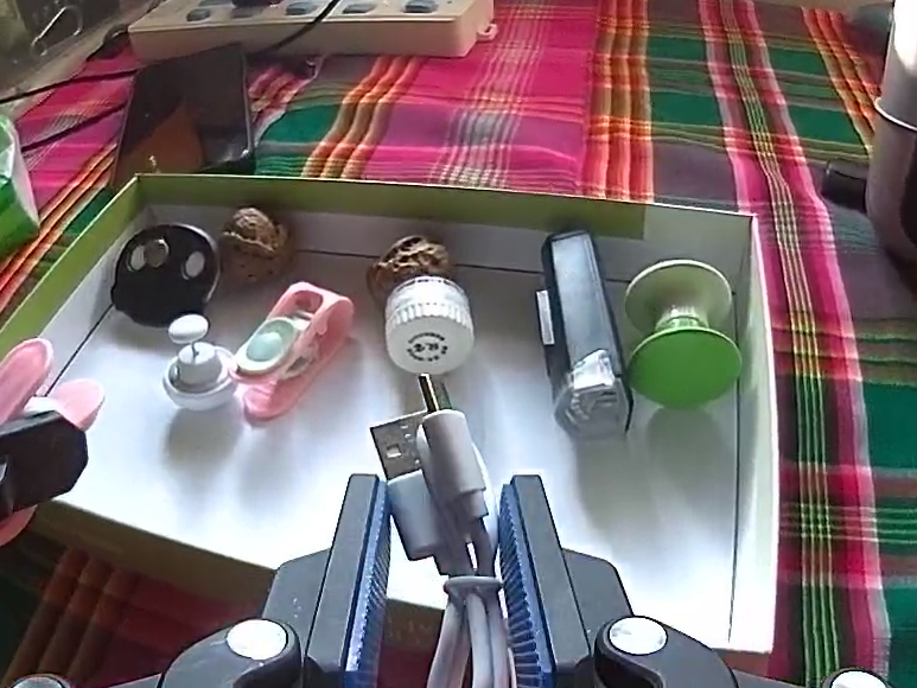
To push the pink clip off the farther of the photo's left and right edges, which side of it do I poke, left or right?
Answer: left
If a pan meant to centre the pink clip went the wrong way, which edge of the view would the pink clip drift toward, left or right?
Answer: left
